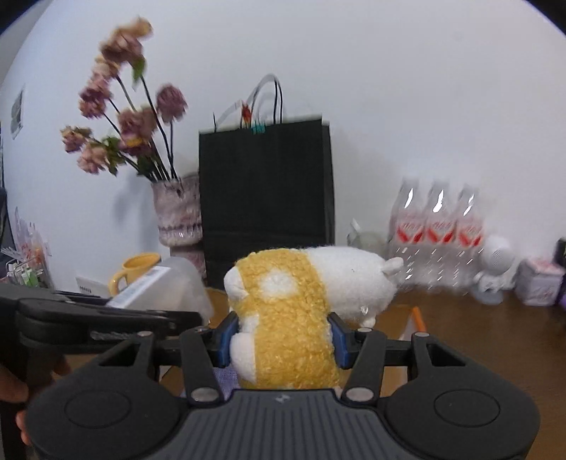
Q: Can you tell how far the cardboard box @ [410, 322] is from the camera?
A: 31.0 centimeters
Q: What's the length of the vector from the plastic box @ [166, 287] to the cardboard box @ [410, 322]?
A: 29.2 centimeters
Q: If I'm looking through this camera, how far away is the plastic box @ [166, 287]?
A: 18.7 centimeters
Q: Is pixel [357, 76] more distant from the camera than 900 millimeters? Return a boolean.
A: False
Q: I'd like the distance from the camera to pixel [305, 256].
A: 15.1 centimeters
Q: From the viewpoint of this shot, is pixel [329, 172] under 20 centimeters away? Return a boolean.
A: False
